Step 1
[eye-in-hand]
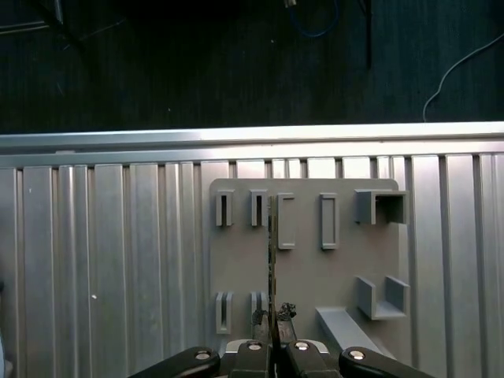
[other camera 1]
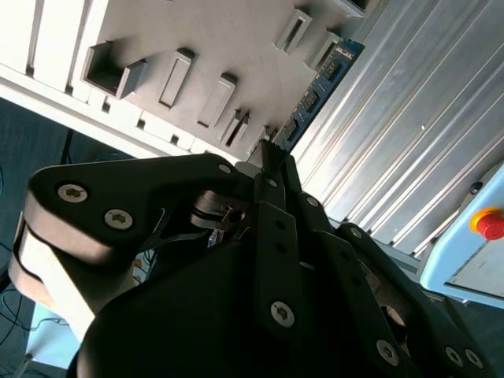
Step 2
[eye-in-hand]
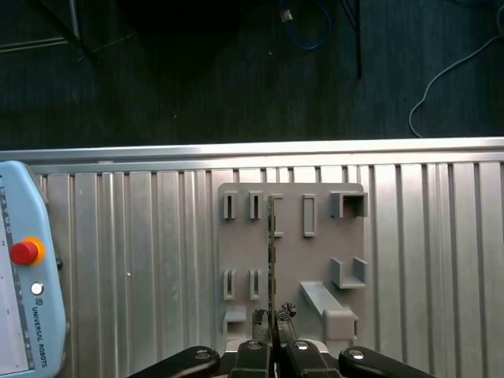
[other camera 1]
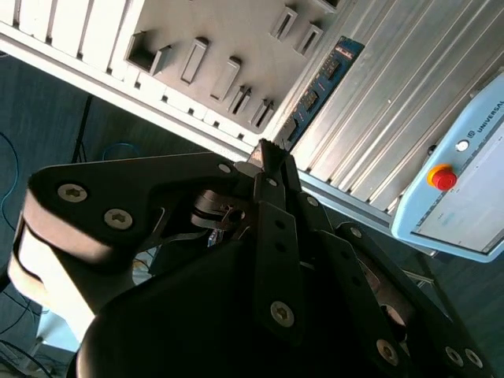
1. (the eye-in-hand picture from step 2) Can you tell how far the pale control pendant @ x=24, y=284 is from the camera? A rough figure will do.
about 40 cm
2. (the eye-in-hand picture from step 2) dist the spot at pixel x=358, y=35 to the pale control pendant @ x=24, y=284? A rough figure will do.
about 130 cm
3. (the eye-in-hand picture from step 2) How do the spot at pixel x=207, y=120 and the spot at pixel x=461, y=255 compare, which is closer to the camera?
the spot at pixel x=461, y=255
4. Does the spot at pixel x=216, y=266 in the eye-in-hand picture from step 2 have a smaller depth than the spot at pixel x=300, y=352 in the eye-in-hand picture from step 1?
no
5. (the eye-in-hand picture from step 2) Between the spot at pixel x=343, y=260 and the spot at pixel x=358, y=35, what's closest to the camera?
the spot at pixel x=343, y=260
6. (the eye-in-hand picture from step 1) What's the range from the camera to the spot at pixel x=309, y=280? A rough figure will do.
about 34 cm
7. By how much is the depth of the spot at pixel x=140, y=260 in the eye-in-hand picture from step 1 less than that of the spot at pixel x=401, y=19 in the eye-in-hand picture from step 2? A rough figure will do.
97 cm
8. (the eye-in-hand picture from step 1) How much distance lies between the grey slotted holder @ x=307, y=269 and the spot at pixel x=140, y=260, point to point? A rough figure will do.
about 18 cm
